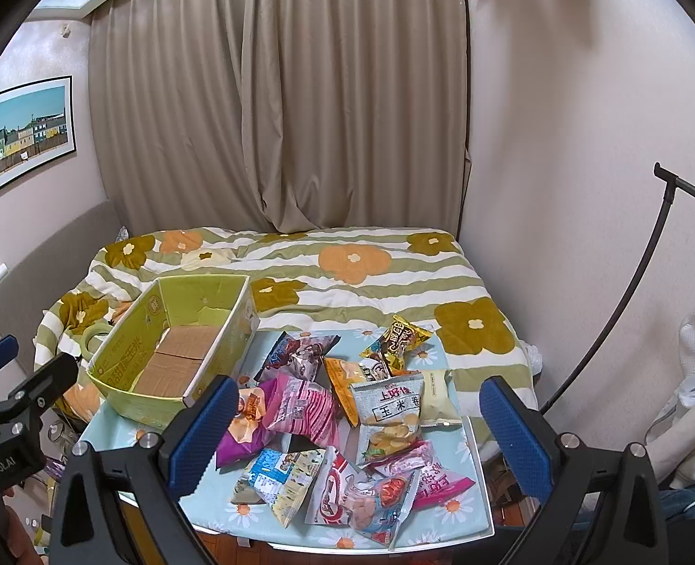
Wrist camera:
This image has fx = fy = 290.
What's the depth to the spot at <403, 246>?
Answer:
Roughly 1.261 m.
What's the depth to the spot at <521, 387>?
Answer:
Roughly 0.625 m.
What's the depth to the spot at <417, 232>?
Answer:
Roughly 1.370 m.
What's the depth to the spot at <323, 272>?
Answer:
Roughly 1.103 m.
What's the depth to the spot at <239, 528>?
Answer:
Roughly 0.258 m.
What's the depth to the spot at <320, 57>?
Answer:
Roughly 1.077 m.
